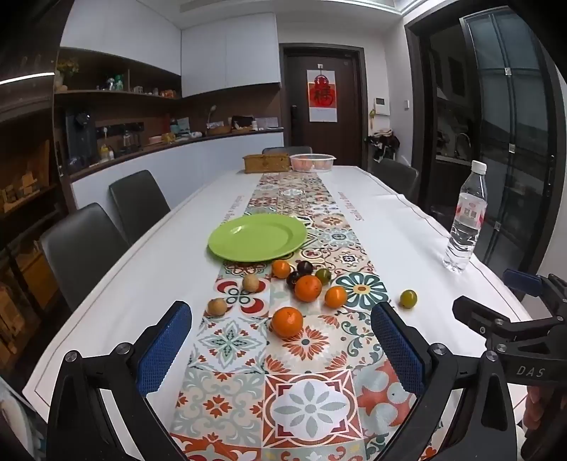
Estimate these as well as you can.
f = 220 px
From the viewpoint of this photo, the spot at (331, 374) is 0.213 meters away.
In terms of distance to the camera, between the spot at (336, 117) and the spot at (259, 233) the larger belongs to the spot at (336, 117).
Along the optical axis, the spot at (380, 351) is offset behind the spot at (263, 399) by 0.039 meters.
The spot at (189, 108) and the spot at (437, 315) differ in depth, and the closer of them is the spot at (437, 315).
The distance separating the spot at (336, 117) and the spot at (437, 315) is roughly 2.600 meters.
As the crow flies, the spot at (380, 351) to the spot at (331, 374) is 0.070 meters.
